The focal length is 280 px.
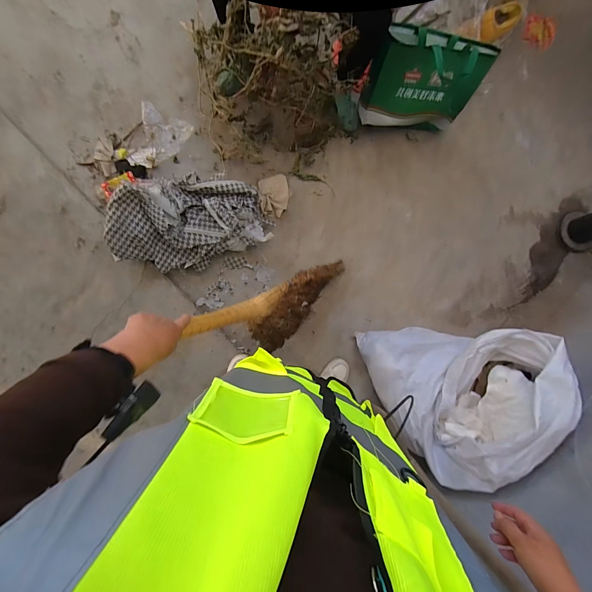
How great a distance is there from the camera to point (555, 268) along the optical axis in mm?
1401

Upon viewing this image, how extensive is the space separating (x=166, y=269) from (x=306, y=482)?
3.756ft

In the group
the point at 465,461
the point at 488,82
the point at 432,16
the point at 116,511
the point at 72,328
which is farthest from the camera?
the point at 488,82

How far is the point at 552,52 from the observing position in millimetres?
1532

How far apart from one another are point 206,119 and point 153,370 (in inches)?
42.62

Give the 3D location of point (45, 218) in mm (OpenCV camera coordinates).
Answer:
(-1036, -320, 1178)

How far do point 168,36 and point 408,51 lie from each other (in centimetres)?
109.9

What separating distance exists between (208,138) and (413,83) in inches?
34.94

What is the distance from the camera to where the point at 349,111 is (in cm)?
130.1

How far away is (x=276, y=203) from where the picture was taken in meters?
1.261

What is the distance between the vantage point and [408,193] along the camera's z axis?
4.434 ft

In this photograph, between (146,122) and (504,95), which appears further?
(504,95)

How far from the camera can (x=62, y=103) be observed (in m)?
1.262

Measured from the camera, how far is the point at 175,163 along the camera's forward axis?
1.266 m

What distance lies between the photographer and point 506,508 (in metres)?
0.464

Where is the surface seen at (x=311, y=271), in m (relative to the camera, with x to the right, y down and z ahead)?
(0.061, -0.096, 1.128)

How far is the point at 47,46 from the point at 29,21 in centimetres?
14.9

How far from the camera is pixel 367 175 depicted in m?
1.355

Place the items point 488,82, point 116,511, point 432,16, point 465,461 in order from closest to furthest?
point 116,511 → point 465,461 → point 432,16 → point 488,82

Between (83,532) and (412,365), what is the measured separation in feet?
3.753

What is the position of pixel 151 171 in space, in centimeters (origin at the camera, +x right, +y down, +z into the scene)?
(-63.1, -54.4, 124.4)

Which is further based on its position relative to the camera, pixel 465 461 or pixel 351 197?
pixel 351 197
